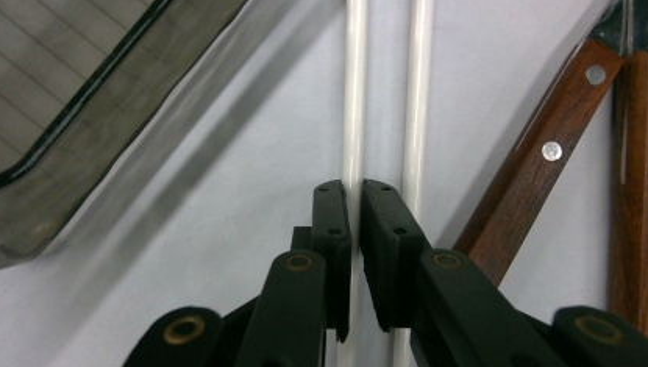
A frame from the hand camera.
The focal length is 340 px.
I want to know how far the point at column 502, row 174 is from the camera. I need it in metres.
about 0.106 m
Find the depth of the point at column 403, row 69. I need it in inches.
about 4.4 in
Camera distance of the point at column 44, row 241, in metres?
about 0.102 m
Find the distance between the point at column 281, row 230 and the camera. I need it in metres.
about 0.110 m
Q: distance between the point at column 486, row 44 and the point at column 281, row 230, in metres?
about 0.091 m
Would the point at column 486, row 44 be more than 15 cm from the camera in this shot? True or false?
false
